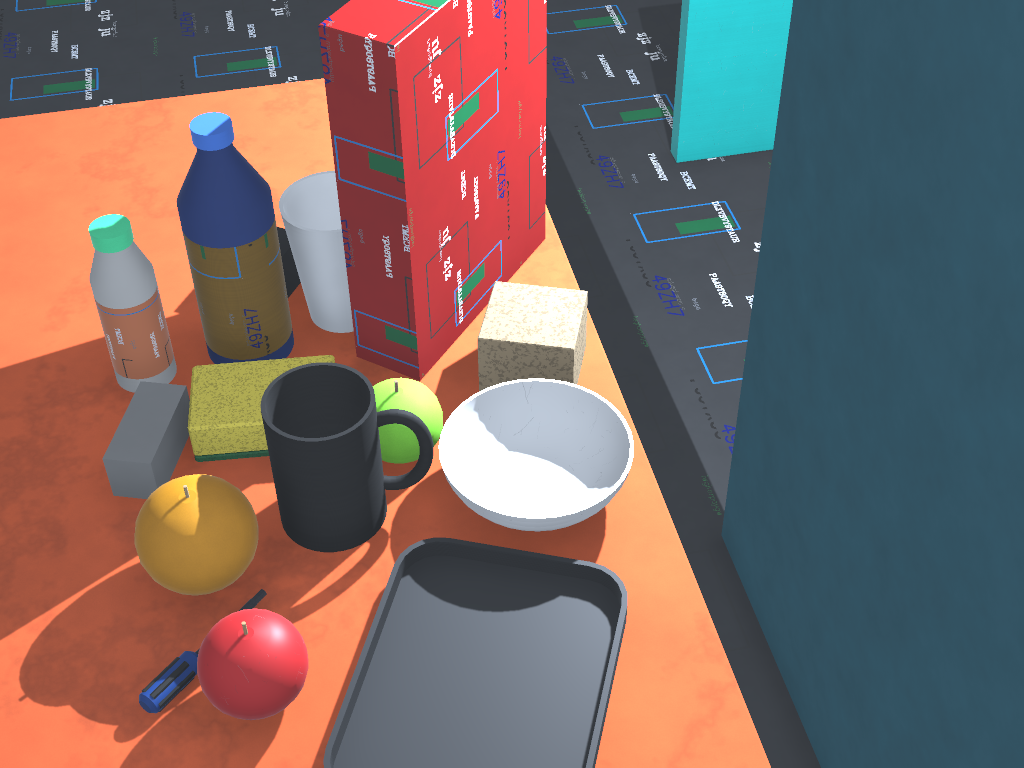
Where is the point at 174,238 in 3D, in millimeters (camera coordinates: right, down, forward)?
(-300, -129, 1275)

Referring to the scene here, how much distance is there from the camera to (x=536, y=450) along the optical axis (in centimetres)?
107.3

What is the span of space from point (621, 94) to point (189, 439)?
6.877ft

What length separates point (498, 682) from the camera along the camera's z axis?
0.925m

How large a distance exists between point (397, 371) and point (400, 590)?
8.73 inches

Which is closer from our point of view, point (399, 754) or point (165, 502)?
point (399, 754)

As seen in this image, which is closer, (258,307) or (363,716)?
(363,716)

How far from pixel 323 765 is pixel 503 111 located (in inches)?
20.04

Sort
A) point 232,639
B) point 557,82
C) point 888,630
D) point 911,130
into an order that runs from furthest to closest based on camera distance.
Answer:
point 557,82 → point 888,630 → point 911,130 → point 232,639

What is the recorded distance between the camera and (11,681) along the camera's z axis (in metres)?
0.934

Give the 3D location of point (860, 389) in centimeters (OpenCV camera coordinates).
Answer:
(37.0, 0.6, 152.6)

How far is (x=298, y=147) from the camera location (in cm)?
137.7

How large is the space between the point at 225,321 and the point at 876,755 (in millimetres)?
963

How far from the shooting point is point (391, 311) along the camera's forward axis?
1.100 m

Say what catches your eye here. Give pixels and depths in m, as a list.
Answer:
- screwdriver (178, 674): 0.916 m
- bowl (536, 453): 1.071 m

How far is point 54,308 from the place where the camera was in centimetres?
120.7

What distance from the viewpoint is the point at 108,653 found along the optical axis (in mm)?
949

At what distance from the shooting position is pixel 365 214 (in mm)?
1046
